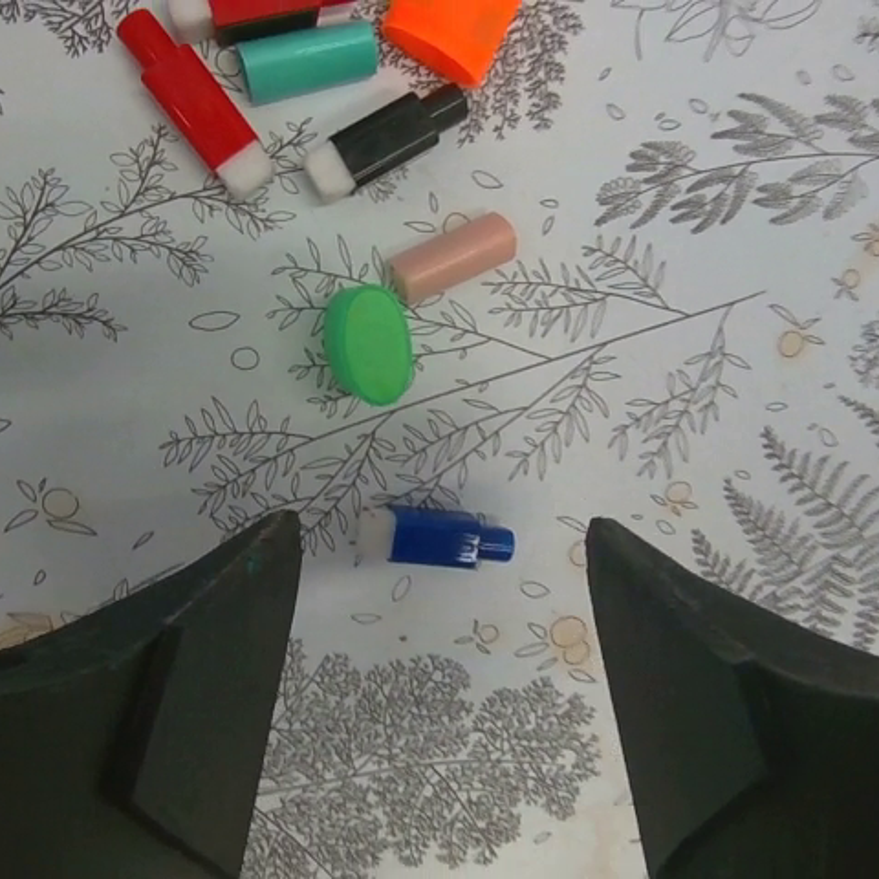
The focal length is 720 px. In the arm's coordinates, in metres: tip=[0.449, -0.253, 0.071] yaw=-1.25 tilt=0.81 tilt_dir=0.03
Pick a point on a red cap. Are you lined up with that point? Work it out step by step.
Red cap: pixel (147, 41)
Where the gripper would land if lowered straight down: (399, 498)
Error right in the image: about -0.057 m
Error up in the image: about 0.101 m
Image right, in the arm's axes = (cos(yaw), sin(yaw)) = (cos(-1.25), sin(-1.25)) = (0.315, -0.949)
Image up, in the arm's axes = (-sin(yaw), cos(yaw)) = (0.949, 0.315)
Move = error right * image right + error up * image up = -0.057 * (0.315, -0.949) + 0.101 * (0.949, 0.315) = (0.078, 0.086) m
Goal = tip + move = (0.449, -0.253) + (0.078, 0.086) = (0.527, -0.167) m
Distance to move = sqrt(0.078^2 + 0.086^2) = 0.116 m
Lined up (within 0.02 m)? 0.116 >= 0.02, so no
